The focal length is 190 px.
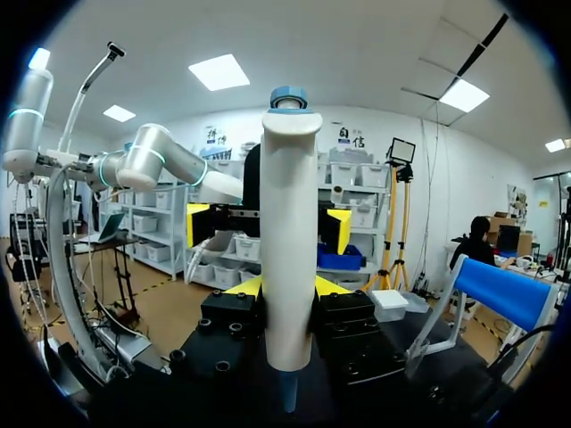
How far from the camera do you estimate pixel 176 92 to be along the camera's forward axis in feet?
6.428

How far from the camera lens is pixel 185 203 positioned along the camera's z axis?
83.54 inches

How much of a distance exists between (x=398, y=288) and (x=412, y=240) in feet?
2.230

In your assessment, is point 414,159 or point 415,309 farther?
point 414,159

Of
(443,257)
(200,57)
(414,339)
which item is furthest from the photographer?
(443,257)

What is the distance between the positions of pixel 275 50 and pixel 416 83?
1617mm

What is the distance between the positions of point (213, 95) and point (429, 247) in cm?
376.9

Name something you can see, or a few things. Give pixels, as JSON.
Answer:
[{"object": "pipette", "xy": [289, 249]}]

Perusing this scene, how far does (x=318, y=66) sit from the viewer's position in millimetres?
1588

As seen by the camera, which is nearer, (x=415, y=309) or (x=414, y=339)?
(x=414, y=339)

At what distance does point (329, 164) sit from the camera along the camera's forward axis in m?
1.919

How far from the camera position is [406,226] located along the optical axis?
179.7 cm

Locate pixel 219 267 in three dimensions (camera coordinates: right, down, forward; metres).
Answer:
(-0.819, 0.705, 2.044)

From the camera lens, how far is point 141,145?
1.195ft

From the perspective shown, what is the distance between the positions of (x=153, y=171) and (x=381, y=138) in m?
2.606

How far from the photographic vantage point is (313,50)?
134.0cm

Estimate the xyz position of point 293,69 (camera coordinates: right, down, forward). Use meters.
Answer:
(0.042, -1.543, 1.674)

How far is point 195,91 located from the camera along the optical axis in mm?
2031
